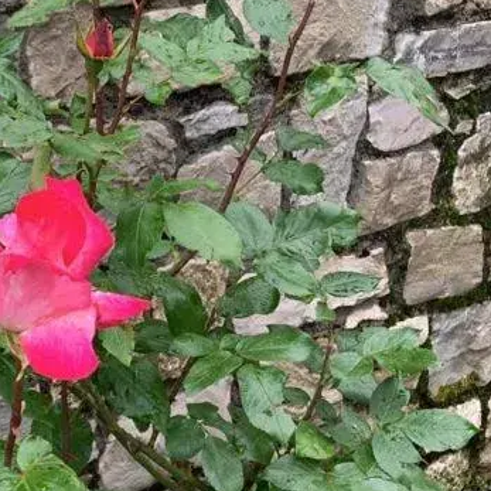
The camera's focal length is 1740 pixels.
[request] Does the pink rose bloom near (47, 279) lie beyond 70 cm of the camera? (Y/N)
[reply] Y
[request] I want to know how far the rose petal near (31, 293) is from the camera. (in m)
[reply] 0.928 m
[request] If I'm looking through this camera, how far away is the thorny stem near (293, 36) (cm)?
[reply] 143.5 cm
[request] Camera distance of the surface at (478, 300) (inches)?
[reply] 76.2 in
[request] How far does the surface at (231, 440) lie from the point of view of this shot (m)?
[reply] 1.321 m
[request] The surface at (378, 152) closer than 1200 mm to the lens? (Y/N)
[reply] N
